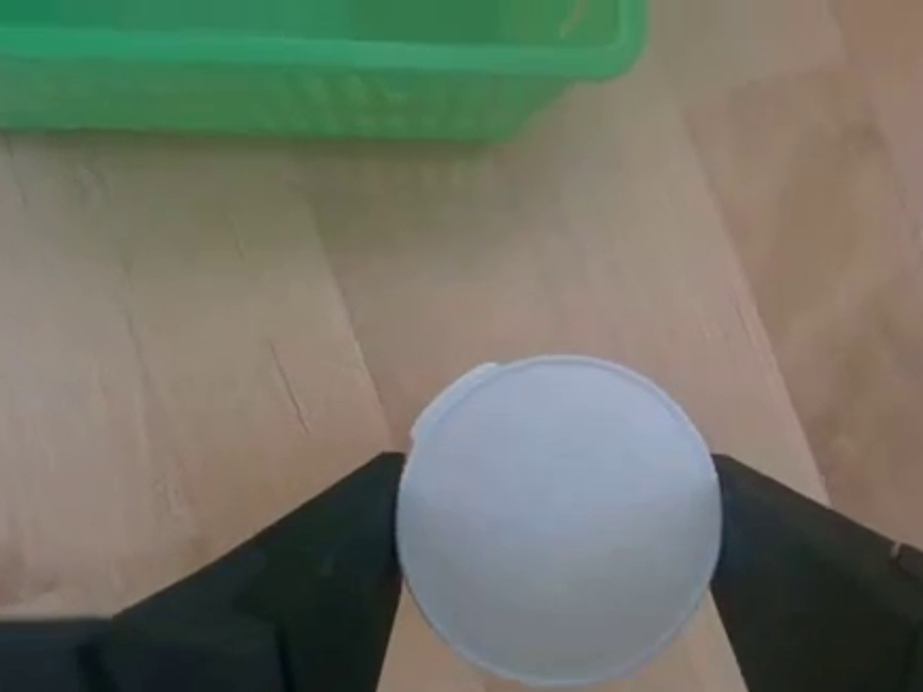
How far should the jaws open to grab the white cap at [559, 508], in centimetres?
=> Close to 4.3 cm.
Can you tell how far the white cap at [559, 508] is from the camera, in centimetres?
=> Estimated at 9.1 cm.
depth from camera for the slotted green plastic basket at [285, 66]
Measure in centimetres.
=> Its depth is about 10.6 cm.
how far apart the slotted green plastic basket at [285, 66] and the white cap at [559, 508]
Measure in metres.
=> It comes to 0.078 m.
